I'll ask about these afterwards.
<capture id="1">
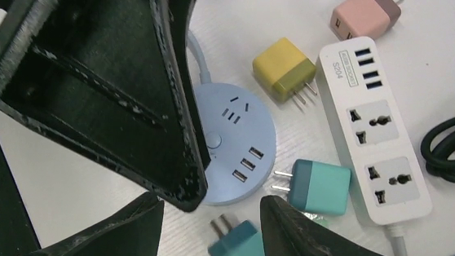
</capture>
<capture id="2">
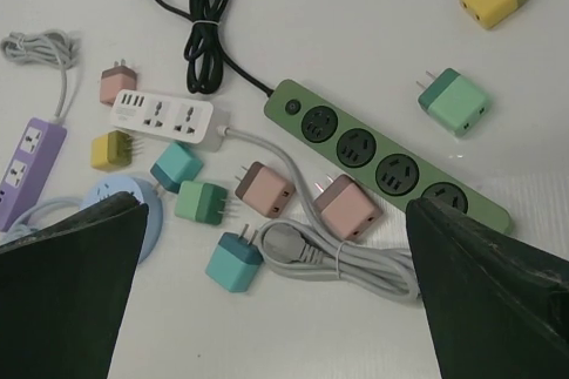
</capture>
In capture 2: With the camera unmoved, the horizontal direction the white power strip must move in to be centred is right.
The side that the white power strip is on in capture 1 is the right.
